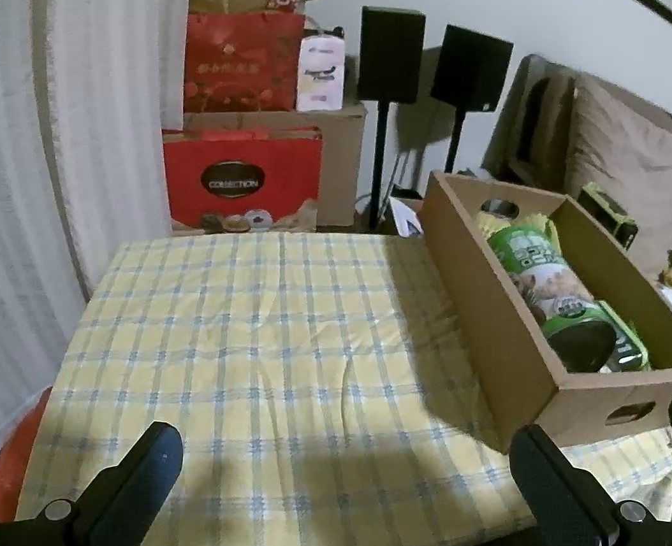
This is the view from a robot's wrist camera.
Give me the depth of pixel (x=557, y=222). Reply in plain English.
Answer: Measured from the camera, pixel (x=557, y=222) is 19.6 inches away.
Which of the two, pixel (x=167, y=176) or pixel (x=553, y=429), is further from the camera? Reply in plain English.
Answer: Ranking pixel (x=167, y=176) and pixel (x=553, y=429) by depth, the farther comes out as pixel (x=167, y=176).
Say the depth of pixel (x=151, y=412). Reply in plain English.
Answer: The camera sees pixel (x=151, y=412) at a depth of 10.3 inches.
Is pixel (x=319, y=262) set back farther from the camera than pixel (x=379, y=490)? True or false?
Answer: true
What's the straight distance from pixel (x=553, y=429) over to pixel (x=152, y=82)? Reply in plain English.
Answer: The vector from pixel (x=553, y=429) to pixel (x=152, y=82) has a length of 23.9 inches.
What's the distance from my viewpoint to pixel (x=152, y=82)? Reply in plain English.
Answer: Pixel (x=152, y=82) appears at a camera distance of 18.0 inches.
Please compute the straight-line distance between pixel (x=557, y=222) and pixel (x=379, y=490). Reply in plain English.
Answer: In the real scene, pixel (x=557, y=222) and pixel (x=379, y=490) are separated by 17.7 inches, point to point.
